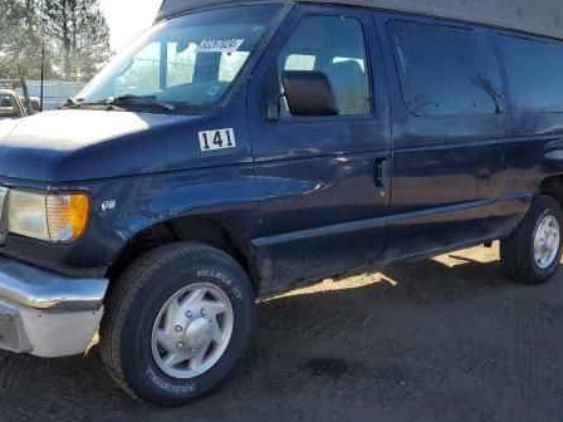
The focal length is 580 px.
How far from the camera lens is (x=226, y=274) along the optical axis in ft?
10.1

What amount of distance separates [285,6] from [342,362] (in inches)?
87.2

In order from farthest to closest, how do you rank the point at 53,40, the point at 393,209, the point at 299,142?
the point at 53,40
the point at 393,209
the point at 299,142

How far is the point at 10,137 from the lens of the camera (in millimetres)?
2986

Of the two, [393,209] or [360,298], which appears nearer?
[393,209]

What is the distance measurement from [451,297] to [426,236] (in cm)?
111

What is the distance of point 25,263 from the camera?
2818mm

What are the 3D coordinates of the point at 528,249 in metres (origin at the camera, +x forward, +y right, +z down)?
(5.22, 2.22, 0.34)

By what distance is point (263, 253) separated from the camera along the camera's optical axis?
10.7ft

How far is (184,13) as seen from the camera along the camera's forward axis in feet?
12.9

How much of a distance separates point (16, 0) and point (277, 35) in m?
54.9

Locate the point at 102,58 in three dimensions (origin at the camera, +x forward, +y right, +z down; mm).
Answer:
(47885, -15032, -12820)

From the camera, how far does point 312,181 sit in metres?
3.36

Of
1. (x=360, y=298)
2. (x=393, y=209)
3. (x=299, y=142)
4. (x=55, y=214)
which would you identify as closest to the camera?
(x=55, y=214)

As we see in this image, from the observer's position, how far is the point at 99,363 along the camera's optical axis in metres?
3.50

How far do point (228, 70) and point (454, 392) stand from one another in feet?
7.45

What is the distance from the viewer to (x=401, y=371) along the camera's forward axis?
3.64m

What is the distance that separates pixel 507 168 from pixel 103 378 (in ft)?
11.2

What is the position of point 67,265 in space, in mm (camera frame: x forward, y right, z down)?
(2676, -997, 254)

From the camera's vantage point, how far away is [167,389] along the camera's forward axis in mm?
2999

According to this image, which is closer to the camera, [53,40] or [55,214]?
[55,214]

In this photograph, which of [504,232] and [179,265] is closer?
[179,265]

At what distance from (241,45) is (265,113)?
0.45 m
